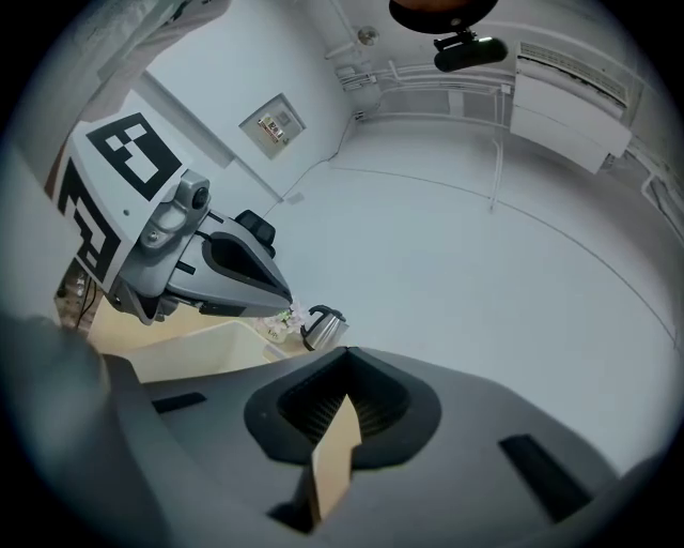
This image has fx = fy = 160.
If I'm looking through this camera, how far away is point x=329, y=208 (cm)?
126.6 cm
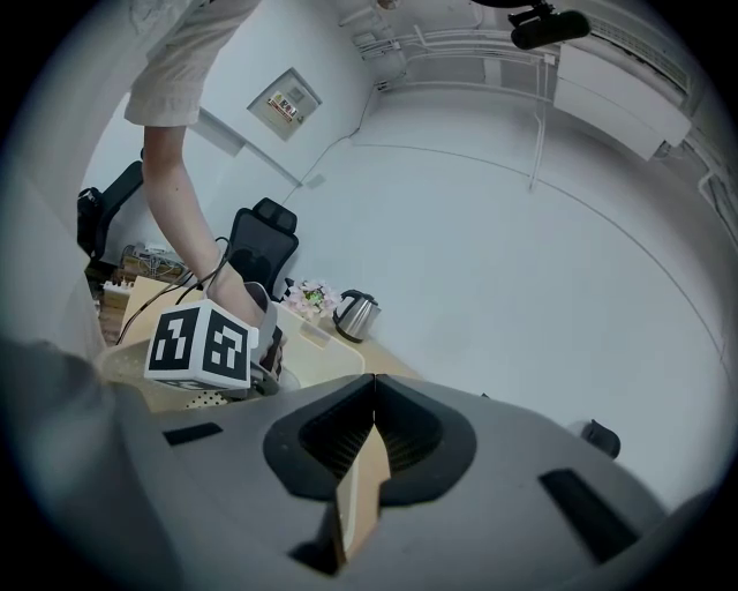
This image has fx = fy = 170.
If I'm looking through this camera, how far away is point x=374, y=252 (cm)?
100.7 cm
